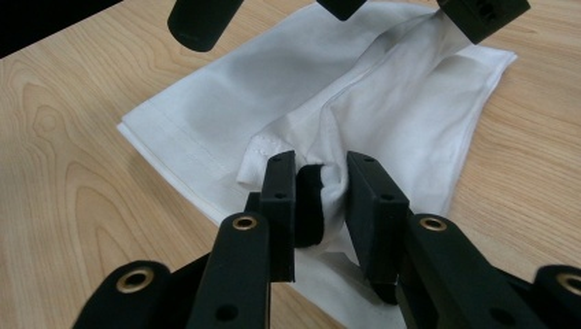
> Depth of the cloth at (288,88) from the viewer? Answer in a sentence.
The z-distance from the camera to the cloth at (288,88) is 19.3cm.
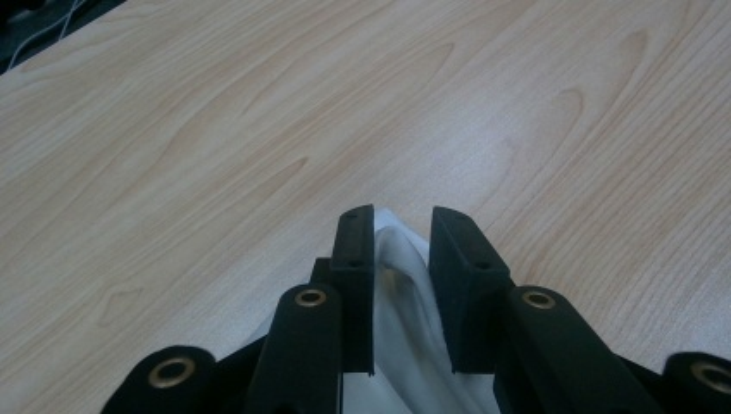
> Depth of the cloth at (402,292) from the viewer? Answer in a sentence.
The z-distance from the camera to the cloth at (402,292) is 12.1cm.
